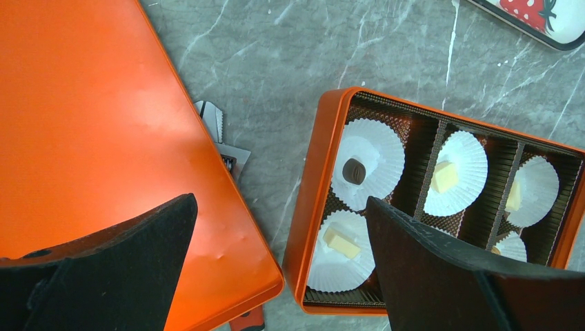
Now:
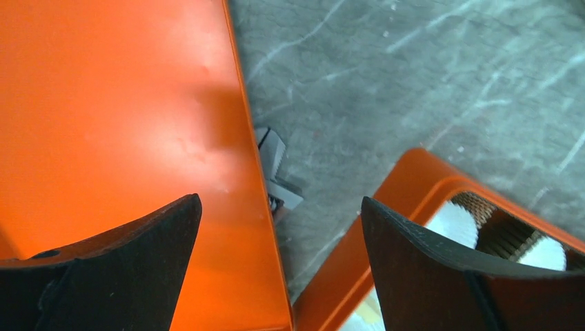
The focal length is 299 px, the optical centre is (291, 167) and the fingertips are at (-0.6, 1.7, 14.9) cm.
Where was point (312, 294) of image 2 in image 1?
[294, 249]
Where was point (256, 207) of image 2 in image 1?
[217, 175]
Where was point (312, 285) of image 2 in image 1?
[291, 240]
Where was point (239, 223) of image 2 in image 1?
[207, 194]
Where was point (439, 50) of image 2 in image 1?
[312, 14]
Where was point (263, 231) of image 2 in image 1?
[232, 197]
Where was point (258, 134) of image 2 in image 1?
[197, 106]
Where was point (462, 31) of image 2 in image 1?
out of view
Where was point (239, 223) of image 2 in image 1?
[206, 194]
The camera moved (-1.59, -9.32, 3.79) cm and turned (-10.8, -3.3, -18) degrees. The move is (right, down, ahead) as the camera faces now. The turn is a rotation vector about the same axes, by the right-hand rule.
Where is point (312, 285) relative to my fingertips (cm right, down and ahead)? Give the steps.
In image 1: (291, 240)
Lens distortion: small
Without the rotation = (291, 240) rotated by (10.8, 3.3, 18) degrees = (294, 182)
Shift in y = 182 - 285 = -103 px
Pixels from centre = 182 - 167 = 15 px
Depth = (focal length * move down - pixels from centre * move ahead) / shift = (299 * (-9.32) - 15 * 3.79) / (-103) = (-2786.68 - 56.85) / (-103) = -2843.53 / (-103) = 27.6 cm
Right of the camera = (x - centre x) * depth / focal length = (312 - 291) * 27.6 / 299 = 1.9 cm
Down from the camera = (y - centre y) * depth / focal length = (285 - 167) * 27.6 / 299 = 10.9 cm
From the fingertips = (right, down, depth) - fingertips = (1.9, 10.9, 27.6) - (-0.6, 1.7, 14.9) = (2.5, 9.2, 12.7) cm
Between the fingers? no
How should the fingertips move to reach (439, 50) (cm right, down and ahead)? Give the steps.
In image 1: (312, 14)
Lens distortion: small
Without the rotation = (312, 14) rotated by (10.8, 3.3, 18) degrees = (395, -47)
Shift in y = -47 - 50 = -97 px
Pixels from centre = -47 - 167 = -214 px
Depth = (focal length * move down - pixels from centre * move ahead) / shift = (299 * (-9.32) - (-214) * 3.79) / (-97) = (-2786.68 - (-811.06)) / (-97) = -1975.62 / (-97) = 20.4 cm
Right of the camera: about 10.2 cm
Down from the camera: about -8.1 cm
From the fingertips = (right, down, depth) - fingertips = (10.2, -8.1, 20.4) - (-0.6, 1.7, 14.9) = (10.8, -9.8, 5.5) cm
Between the fingers? no
